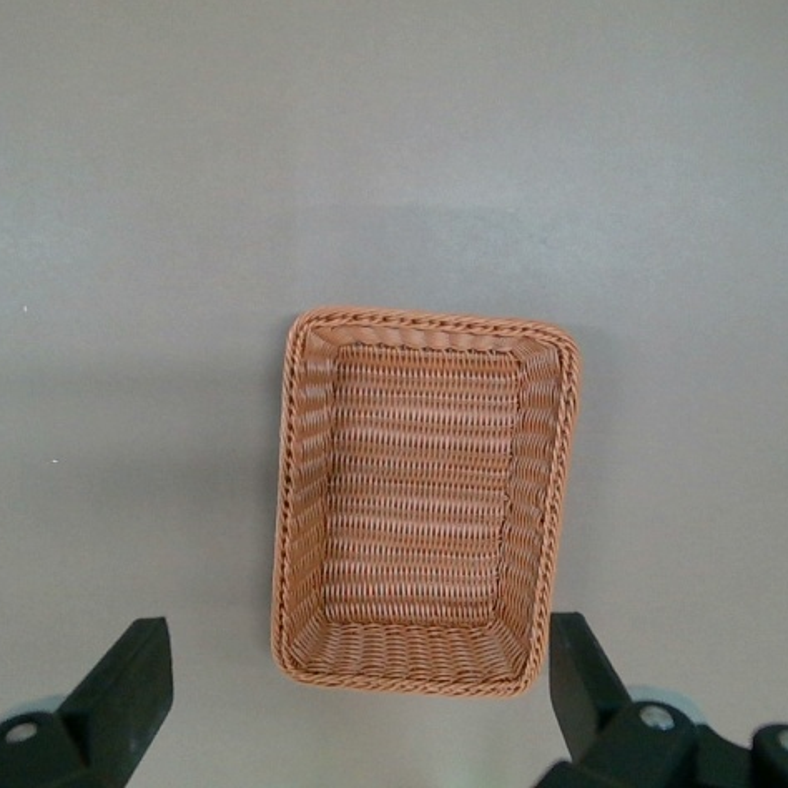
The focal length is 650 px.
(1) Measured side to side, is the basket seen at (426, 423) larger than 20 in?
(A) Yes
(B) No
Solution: (B) No
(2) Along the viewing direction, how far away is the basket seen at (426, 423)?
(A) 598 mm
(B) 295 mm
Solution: (A) 598 mm
